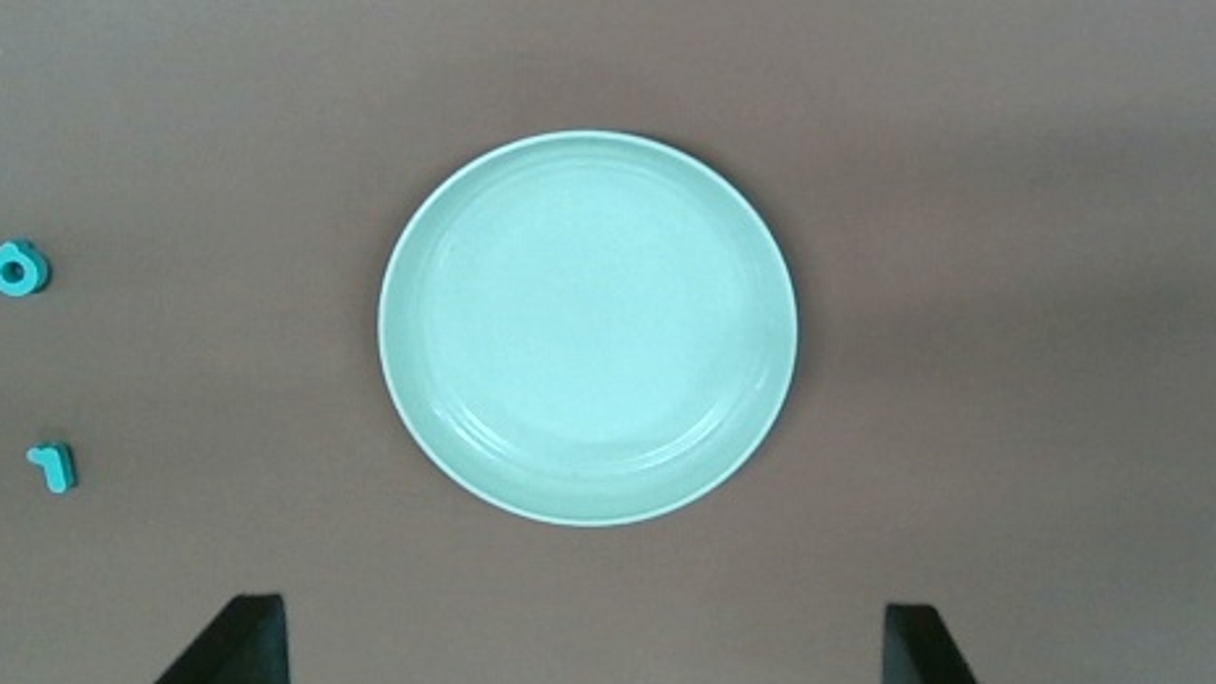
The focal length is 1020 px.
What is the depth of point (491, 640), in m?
0.55
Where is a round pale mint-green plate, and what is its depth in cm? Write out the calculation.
Pixel: (588, 315)
Edges: (378, 328), (795, 328)
Size in the image = 795 - 378 = 417 px
True size ≈ 19.8 cm
Distance = focal length * true size / size in the image = 1020 * 19.8 / 417 = 48.4 cm
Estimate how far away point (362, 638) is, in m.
0.55
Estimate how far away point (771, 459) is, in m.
0.53
